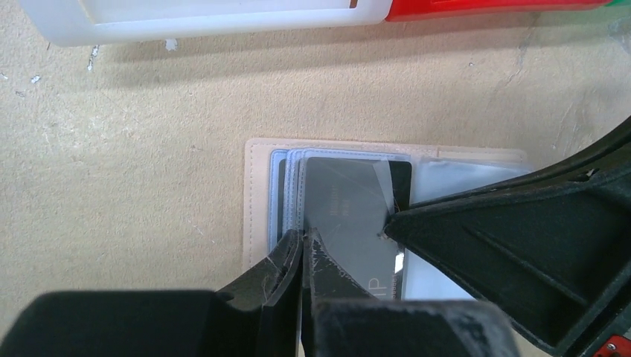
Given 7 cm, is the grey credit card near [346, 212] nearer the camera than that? no
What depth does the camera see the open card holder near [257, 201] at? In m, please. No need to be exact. 0.16 m
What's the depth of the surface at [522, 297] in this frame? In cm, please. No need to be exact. 13 cm
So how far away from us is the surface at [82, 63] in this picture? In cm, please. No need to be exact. 13 cm
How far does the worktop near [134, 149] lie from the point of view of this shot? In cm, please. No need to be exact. 14 cm
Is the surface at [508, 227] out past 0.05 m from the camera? yes
